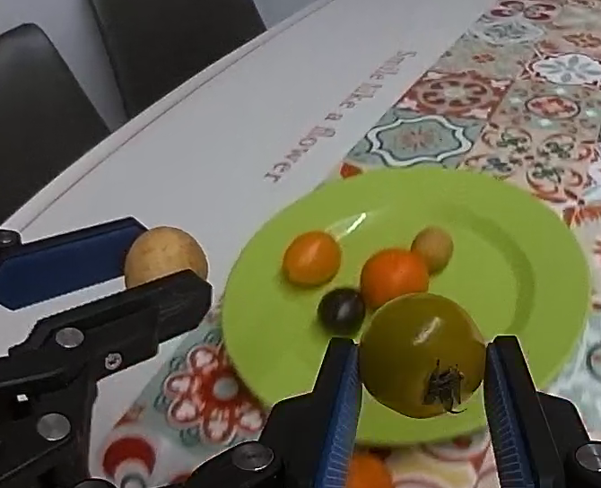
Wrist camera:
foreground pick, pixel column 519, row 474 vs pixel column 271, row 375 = Pixel column 519, row 474.
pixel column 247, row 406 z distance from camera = 30 cm.
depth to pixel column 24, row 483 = 8 cm.
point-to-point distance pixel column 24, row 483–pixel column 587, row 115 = 50 cm.
